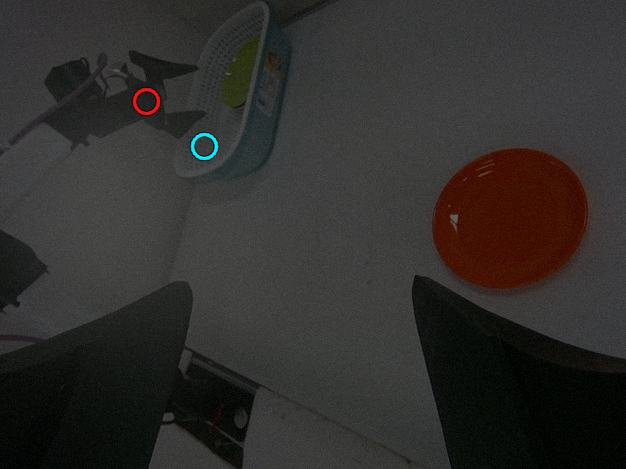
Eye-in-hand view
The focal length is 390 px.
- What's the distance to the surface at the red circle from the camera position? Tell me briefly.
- I'd estimate 68 centimetres.
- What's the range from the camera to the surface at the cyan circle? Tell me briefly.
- The surface at the cyan circle sits about 84 centimetres away.
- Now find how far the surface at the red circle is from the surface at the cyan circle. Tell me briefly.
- It's about 18 centimetres.
